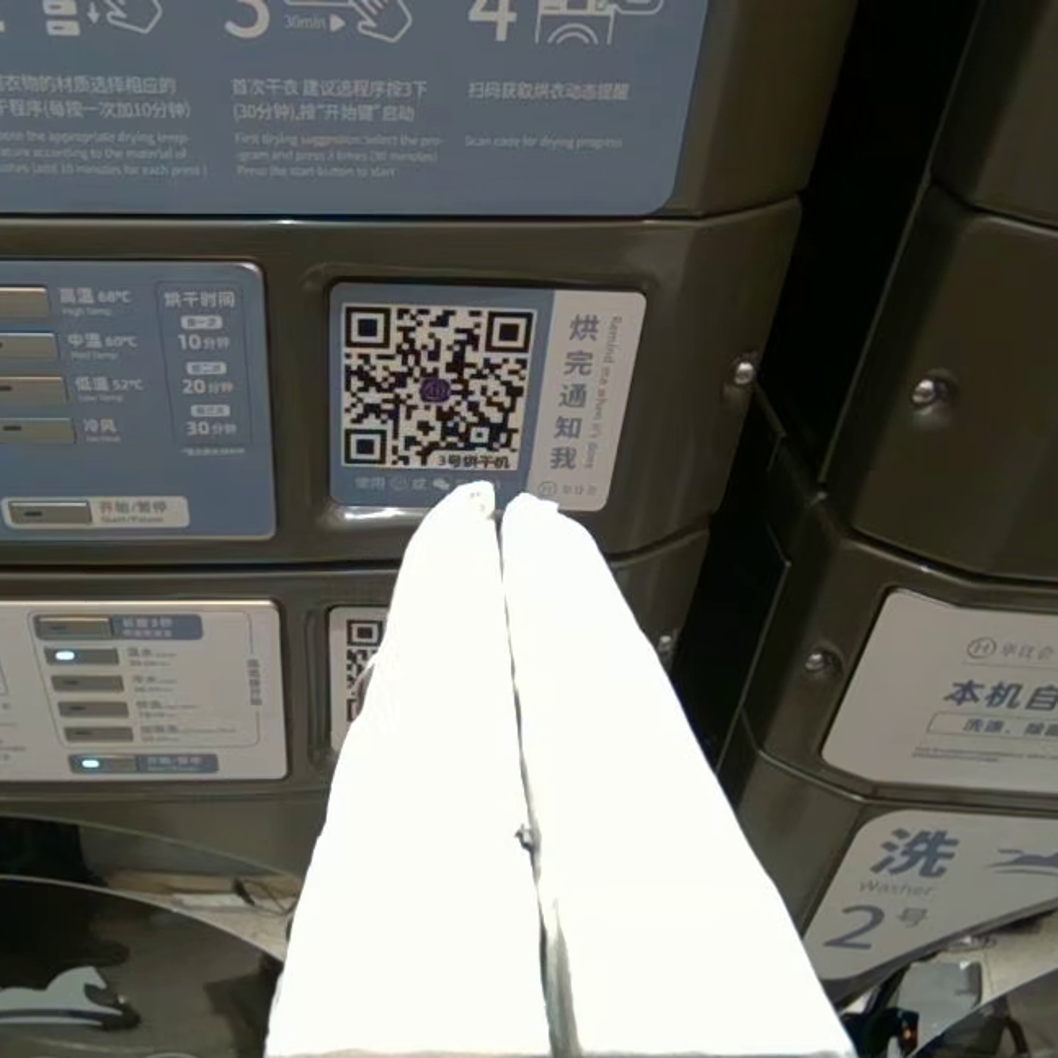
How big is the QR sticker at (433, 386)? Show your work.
True size: about 6.1 cm
Opposite edges: (343, 384), (527, 390)
Size in pixels = sqrt((527 - 343)^2 + (390 - 384)^2) = 184 px
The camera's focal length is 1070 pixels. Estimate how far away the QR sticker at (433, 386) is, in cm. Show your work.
Distance from the camera = focal length * true size / size in pixels = 1070 * 6.1 / 184 = 35.5 cm
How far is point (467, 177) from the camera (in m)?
0.306
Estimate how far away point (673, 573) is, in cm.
43.2
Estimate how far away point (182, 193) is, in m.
0.303
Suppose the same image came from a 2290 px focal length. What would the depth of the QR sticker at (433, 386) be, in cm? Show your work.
Distance from the camera = focal length * true size / size in pixels = 2290 * 6.1 / 184 = 75.9 cm
